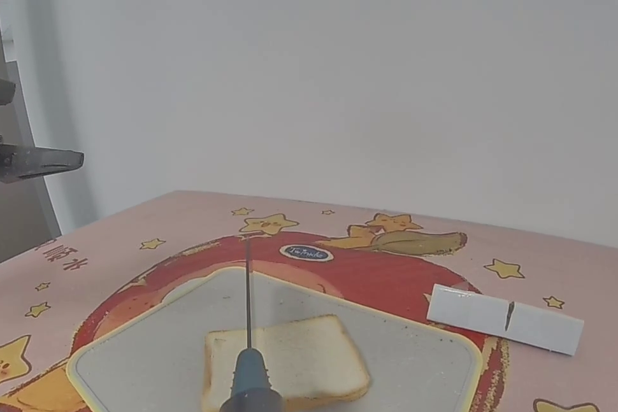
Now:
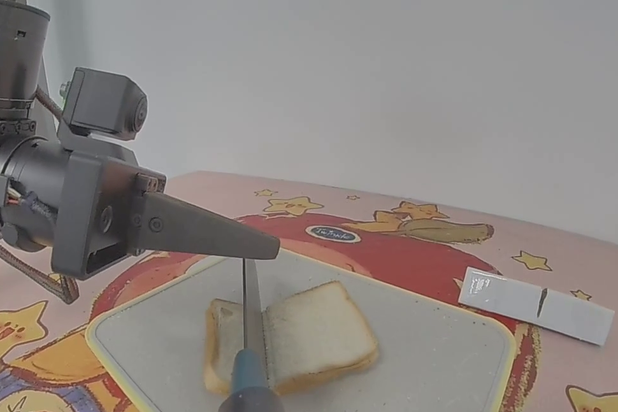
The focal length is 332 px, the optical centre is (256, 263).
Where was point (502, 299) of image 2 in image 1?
[469, 314]
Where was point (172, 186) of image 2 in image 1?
[151, 208]
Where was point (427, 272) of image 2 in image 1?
[398, 288]
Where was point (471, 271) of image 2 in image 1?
[438, 288]
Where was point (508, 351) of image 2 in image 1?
[474, 368]
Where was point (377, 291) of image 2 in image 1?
[346, 312]
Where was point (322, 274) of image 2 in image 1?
[293, 297]
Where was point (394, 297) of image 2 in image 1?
[362, 318]
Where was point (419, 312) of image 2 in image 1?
[387, 332]
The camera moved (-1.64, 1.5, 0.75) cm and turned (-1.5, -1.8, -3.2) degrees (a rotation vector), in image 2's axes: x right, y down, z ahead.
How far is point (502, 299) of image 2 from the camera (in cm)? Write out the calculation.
Match in image 1: (469, 314)
Lens distortion: too large to triangulate
Estimated depth: about 20.6 cm
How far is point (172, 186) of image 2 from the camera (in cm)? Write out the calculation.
Match in image 1: (151, 208)
Lens distortion: small
Without the rotation = (151, 208) rotated by (1.5, 1.8, 3.2) degrees = (165, 194)
Shift in y = 194 - 186 = 8 px, too small to triangulate
Estimated depth: about 62.7 cm
